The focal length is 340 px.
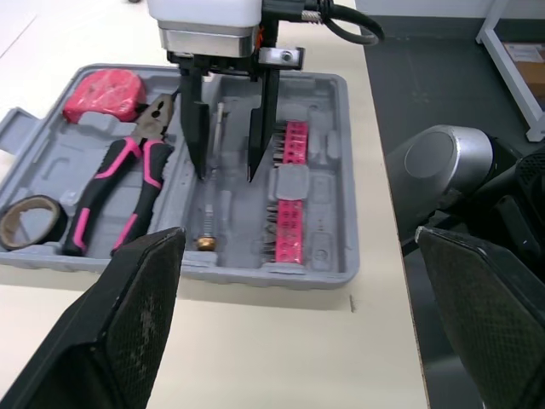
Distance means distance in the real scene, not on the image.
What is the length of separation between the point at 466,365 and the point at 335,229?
0.495 feet

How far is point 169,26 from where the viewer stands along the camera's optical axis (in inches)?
5.65

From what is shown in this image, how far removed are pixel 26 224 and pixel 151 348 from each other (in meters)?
0.21

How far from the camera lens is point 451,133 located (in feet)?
1.13

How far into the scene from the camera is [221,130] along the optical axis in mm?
268

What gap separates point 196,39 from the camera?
14.7 cm

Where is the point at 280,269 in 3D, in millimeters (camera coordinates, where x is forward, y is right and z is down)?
(198, 3, 38)

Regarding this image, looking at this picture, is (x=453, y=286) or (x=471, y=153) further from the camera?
(x=471, y=153)

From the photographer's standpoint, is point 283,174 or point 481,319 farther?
point 283,174

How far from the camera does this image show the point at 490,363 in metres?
0.07

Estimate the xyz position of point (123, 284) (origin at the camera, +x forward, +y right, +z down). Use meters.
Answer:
(0.064, -0.029, 0.015)

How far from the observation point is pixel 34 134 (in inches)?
10.18

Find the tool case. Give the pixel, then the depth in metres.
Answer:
(329,246), 0.220 metres

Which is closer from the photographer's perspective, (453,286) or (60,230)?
(453,286)

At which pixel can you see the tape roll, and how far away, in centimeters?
(32, 220), 22.6 centimeters

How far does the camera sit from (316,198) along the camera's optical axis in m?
0.24

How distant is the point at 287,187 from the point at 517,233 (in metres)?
0.18

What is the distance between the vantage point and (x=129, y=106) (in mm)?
282

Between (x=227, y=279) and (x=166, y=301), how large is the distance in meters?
0.12
